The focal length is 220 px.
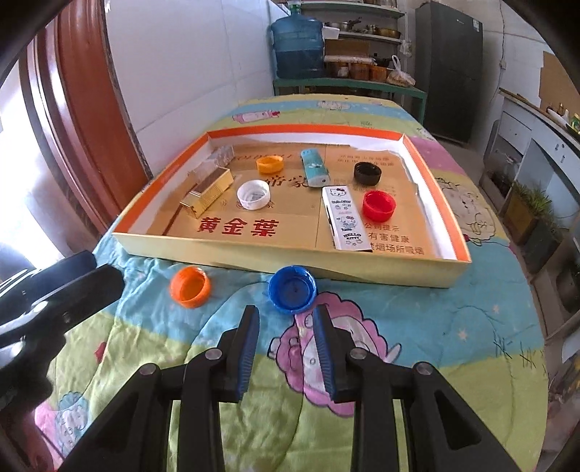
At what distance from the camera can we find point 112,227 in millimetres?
224

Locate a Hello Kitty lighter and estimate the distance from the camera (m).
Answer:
(344,218), 0.172 m

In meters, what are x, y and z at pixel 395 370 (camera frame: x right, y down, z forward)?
(0.041, 0.045, 0.070)

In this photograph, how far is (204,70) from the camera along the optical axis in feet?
1.24

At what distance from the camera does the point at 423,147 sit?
0.978 ft

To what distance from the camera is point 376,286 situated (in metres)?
0.14

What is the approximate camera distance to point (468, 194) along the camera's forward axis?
0.689ft

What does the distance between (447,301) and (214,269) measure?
0.593ft

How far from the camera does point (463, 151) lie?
145.0cm

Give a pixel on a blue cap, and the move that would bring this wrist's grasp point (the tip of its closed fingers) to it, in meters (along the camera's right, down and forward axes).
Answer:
(292,289), offset (0.002, -0.013, 0.017)

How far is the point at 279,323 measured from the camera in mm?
137

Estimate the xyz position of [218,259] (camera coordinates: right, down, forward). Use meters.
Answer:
(-0.051, 0.004, 0.158)

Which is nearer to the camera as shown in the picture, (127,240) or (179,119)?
(127,240)

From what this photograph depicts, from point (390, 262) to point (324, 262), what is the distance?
4.2cm

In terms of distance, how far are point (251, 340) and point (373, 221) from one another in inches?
5.75

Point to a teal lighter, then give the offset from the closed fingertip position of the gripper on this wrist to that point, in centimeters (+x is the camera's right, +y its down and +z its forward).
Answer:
[314, 169], offset (2.6, -12.2, 8.5)

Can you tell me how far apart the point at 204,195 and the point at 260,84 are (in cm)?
85.9

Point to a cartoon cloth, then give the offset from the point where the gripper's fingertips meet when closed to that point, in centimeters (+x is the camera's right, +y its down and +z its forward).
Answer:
[417,327], offset (8.5, 1.2, -0.5)

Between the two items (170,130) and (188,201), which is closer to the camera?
(188,201)

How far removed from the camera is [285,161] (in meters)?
0.26

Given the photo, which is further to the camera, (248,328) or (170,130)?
(170,130)

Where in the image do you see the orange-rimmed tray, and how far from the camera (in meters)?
(290, 258), 0.141 meters

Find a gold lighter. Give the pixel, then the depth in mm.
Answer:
(210, 194), 209 mm
